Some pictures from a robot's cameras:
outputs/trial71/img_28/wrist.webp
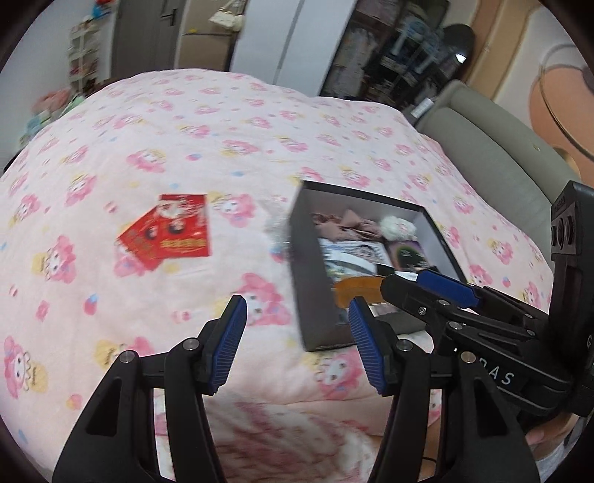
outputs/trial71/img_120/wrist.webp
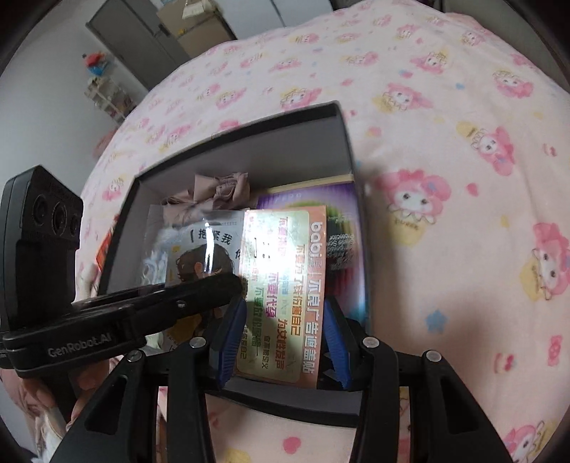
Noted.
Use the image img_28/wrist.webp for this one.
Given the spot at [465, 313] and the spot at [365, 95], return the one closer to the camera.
spot at [465, 313]
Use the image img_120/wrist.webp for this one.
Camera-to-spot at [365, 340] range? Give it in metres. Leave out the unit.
0.077
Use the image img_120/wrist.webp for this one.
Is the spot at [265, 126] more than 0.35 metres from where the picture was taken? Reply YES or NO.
NO
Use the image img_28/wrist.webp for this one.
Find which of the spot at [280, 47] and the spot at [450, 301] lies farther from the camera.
spot at [280, 47]
